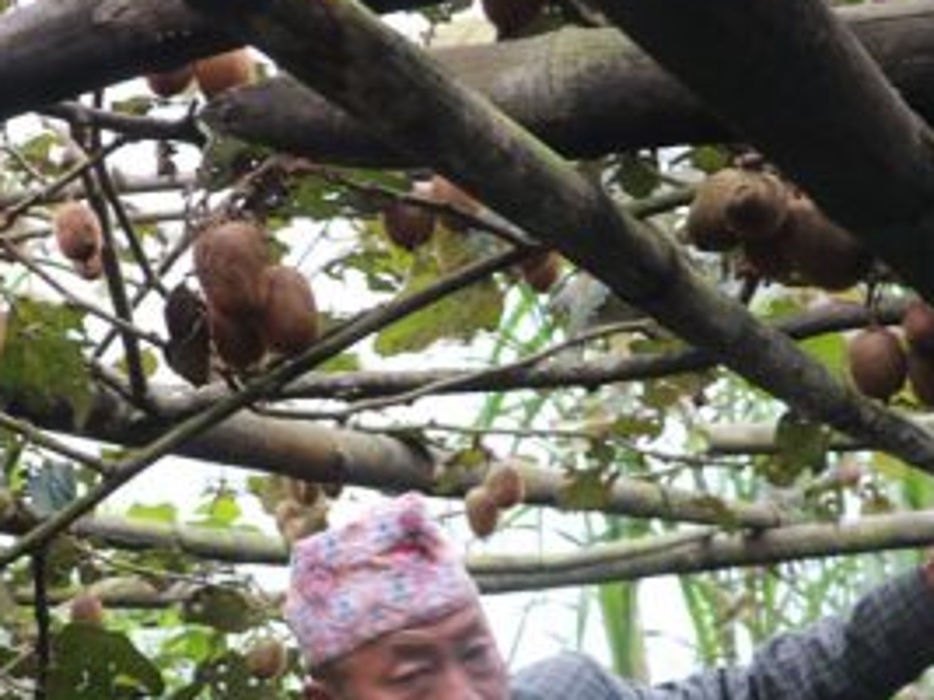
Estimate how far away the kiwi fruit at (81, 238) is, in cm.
202.0
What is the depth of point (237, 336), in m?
1.630
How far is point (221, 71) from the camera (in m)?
1.514
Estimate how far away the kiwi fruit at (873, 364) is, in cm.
186.7
